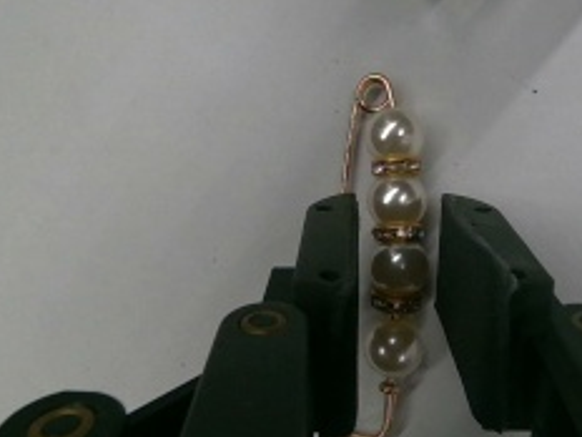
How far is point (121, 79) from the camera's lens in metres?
0.140

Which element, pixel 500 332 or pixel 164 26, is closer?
pixel 500 332

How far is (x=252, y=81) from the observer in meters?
0.127

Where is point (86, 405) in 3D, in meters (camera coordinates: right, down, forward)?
(-0.023, 0.021, 0.065)

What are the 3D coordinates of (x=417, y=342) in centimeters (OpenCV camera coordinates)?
(2.3, 2.2, 9.4)

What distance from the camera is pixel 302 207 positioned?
4.79 inches

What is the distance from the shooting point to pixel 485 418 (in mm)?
78

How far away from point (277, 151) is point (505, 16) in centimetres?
5.6

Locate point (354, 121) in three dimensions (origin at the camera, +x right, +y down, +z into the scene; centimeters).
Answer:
(1.4, -2.1, 11.6)

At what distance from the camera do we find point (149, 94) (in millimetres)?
137

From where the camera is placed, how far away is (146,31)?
13.8 cm

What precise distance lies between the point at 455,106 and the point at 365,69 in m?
0.021

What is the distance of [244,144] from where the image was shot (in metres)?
0.127

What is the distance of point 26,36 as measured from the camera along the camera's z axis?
152 millimetres

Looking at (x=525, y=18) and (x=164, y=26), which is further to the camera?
(x=164, y=26)

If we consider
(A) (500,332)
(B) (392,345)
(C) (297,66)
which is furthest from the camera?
(C) (297,66)

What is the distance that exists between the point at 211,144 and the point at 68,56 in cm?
4.7

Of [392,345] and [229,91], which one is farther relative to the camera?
[229,91]

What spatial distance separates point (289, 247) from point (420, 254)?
0.118ft

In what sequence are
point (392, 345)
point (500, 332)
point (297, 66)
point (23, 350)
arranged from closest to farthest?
point (500, 332) < point (392, 345) < point (297, 66) < point (23, 350)

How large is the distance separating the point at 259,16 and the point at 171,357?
0.270 feet

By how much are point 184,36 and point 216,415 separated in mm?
100

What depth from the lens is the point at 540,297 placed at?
7.0 cm
